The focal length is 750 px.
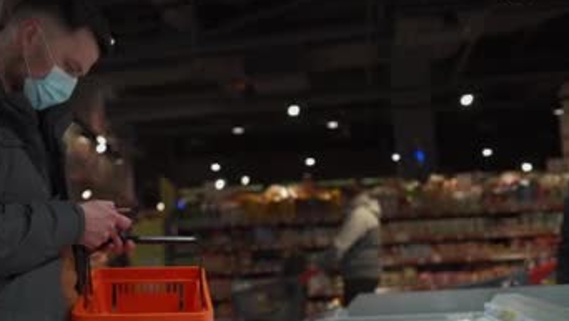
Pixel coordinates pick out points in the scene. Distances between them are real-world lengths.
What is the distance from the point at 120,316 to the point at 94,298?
0.22 metres

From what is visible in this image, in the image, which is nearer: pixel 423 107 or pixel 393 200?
pixel 393 200

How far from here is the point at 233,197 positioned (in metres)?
10.1

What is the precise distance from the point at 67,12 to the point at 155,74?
9241 millimetres

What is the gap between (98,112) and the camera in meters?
10.7

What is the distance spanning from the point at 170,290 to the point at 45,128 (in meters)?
0.49

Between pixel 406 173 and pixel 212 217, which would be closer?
pixel 212 217

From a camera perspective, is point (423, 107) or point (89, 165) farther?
point (423, 107)

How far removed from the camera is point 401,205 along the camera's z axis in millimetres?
9834

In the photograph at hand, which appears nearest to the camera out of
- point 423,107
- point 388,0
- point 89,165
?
point 388,0

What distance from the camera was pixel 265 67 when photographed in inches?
427

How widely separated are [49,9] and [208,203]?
8.39 meters

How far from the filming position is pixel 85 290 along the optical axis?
1.63 metres

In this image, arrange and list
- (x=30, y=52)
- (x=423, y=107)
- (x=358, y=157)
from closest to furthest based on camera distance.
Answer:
(x=30, y=52), (x=423, y=107), (x=358, y=157)

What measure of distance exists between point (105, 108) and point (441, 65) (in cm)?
617

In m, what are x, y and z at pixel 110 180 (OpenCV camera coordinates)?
(-2.74, 0.31, 11.72)

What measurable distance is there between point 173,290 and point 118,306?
141 mm

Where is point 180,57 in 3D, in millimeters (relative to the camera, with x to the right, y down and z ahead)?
(-1256, -1242, 9072)

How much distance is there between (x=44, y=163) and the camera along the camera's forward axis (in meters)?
1.68

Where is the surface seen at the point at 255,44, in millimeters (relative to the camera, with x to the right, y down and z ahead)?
(-357, -1397, 9143)

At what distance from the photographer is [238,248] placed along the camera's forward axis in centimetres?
976

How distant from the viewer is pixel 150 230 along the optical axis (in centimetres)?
936

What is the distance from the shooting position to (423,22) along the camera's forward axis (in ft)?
30.2
